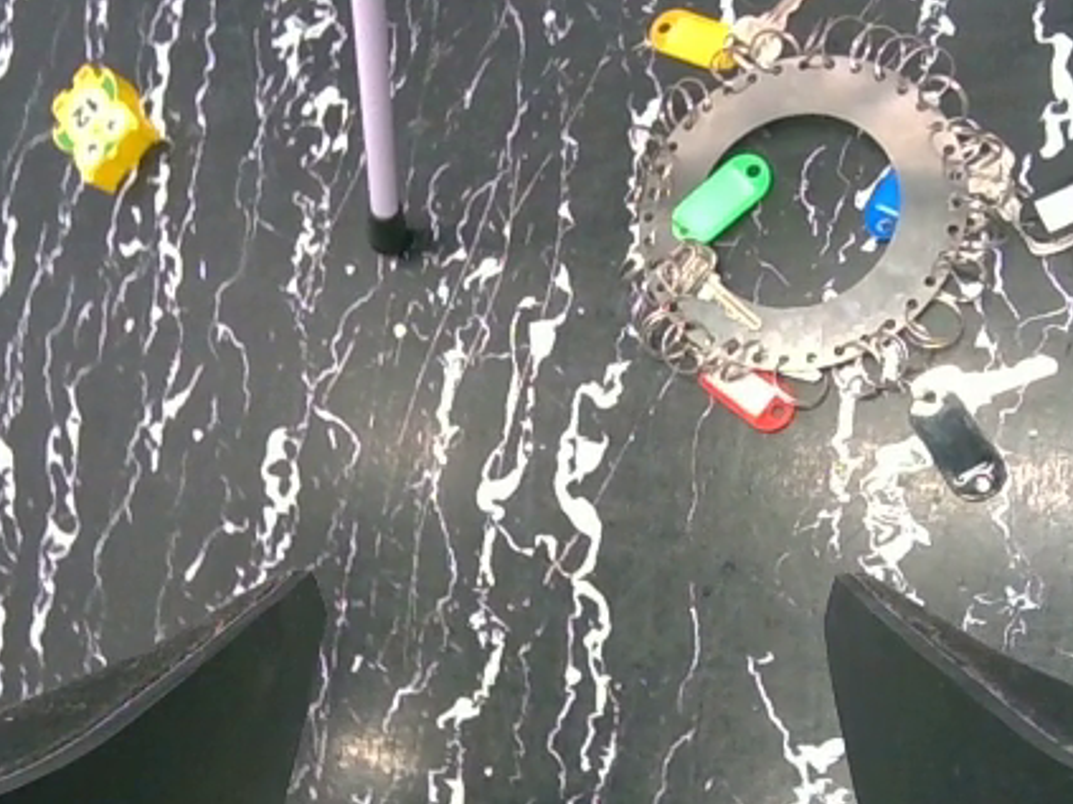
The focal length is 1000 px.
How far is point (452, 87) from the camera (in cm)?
51.3
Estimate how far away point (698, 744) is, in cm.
41.4
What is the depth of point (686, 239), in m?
0.442
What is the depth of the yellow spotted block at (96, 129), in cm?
60.2
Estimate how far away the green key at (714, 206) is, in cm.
44.0
